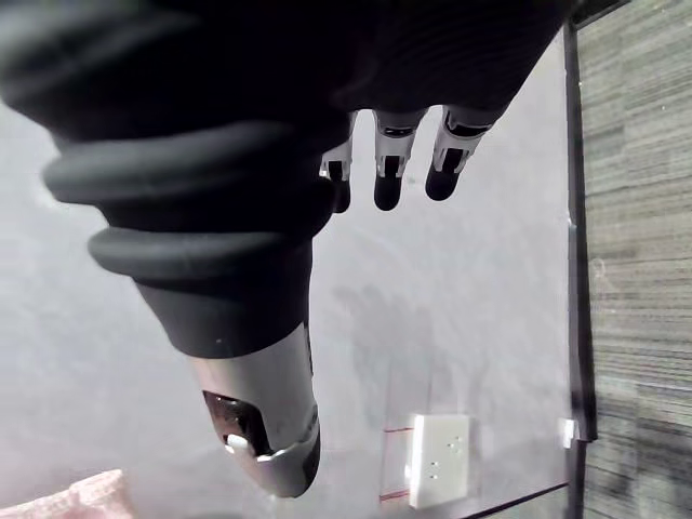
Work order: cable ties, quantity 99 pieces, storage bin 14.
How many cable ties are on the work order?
The work order lists 99 pieces.
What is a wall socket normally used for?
Plugging in electrical devices
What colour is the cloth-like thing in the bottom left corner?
Pale pink
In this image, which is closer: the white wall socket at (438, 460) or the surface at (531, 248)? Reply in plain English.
Should be the white wall socket at (438, 460).
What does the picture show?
A black and silver robot hand points its fingers down in front of a pale wall with a white power socket, with a grey streaked surface at the right.
